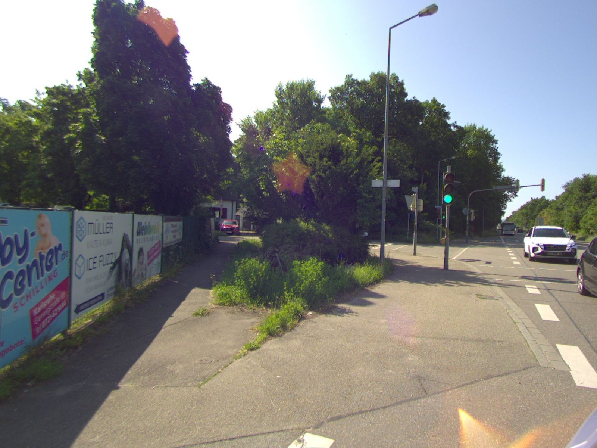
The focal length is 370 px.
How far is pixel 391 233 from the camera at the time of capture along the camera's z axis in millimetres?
40125

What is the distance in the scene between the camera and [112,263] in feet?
20.2

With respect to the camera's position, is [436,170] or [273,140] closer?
[273,140]

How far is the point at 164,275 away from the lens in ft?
31.4

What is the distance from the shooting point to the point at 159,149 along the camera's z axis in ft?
48.2

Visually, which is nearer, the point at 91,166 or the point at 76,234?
the point at 76,234

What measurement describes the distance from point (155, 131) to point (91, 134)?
2.48 meters

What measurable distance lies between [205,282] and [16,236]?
18.5 feet

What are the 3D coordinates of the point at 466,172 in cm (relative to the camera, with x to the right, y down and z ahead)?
(2616, -775, 5638)

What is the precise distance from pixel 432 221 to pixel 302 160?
34809 millimetres

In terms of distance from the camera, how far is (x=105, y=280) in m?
5.90

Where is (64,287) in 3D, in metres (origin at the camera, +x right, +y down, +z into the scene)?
(-2.80, 0.73, 4.59)

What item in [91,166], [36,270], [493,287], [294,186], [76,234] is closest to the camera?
[36,270]

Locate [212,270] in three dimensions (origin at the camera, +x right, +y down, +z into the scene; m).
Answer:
(-2.57, 1.33, 11.30)

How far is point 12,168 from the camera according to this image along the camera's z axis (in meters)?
23.1

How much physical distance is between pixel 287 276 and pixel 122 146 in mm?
10667

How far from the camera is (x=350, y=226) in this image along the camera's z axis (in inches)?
548

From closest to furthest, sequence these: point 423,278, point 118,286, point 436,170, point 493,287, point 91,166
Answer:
1. point 118,286
2. point 493,287
3. point 423,278
4. point 91,166
5. point 436,170

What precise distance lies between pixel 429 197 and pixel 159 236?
4754cm

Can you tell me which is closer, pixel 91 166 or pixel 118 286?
pixel 118 286

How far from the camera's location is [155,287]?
823 cm

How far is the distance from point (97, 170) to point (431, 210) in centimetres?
4676

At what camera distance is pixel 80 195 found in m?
22.8
